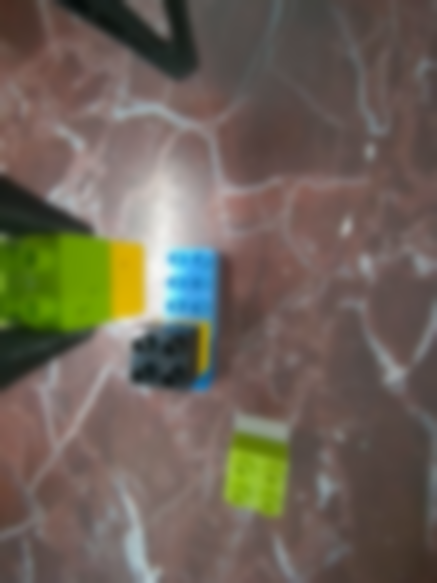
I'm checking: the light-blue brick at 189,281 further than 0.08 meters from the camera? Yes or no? yes
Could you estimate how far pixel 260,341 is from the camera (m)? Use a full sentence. From the lens, pixel 260,341 is about 0.180 meters away.
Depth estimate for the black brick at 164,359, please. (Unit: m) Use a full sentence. The estimated depth of the black brick at 164,359 from the camera is 0.132 meters.
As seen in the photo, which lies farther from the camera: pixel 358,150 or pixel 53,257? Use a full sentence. Of pixel 358,150 and pixel 53,257, the more distant from the viewpoint is pixel 358,150.
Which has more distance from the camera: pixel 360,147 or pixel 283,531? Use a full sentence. When pixel 283,531 and pixel 360,147 are compared by camera distance, the farther is pixel 283,531.
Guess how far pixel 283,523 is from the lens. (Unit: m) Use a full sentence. The range from the camera to pixel 283,523 is 0.184 meters.
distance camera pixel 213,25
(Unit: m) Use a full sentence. Measured from the camera, pixel 213,25 is 0.173 meters away.
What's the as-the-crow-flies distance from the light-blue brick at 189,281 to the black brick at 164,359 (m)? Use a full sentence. Between the light-blue brick at 189,281 and the black brick at 164,359, the distance is 0.058 meters.
